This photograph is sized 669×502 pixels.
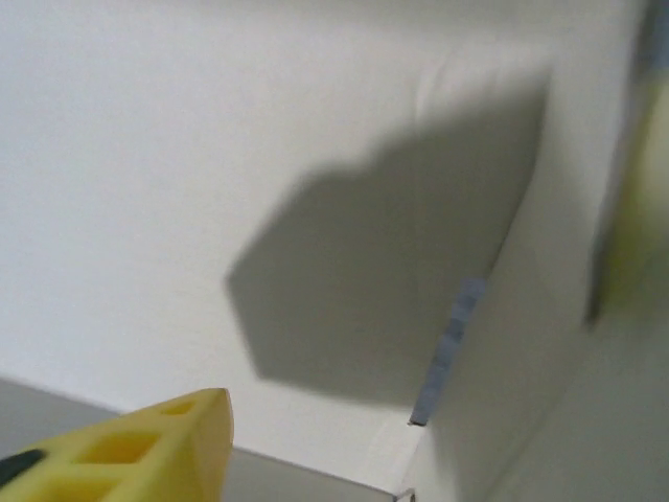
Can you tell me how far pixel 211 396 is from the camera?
3.34 inches

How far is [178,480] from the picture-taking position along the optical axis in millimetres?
63

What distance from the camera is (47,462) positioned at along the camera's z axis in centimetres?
6.2

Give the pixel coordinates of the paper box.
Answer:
(260, 157)

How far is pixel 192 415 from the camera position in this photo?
76 millimetres

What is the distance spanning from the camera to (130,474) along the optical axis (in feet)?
0.19

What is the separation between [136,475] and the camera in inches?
2.30

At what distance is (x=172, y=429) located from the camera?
71 millimetres

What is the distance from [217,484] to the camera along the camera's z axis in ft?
0.27
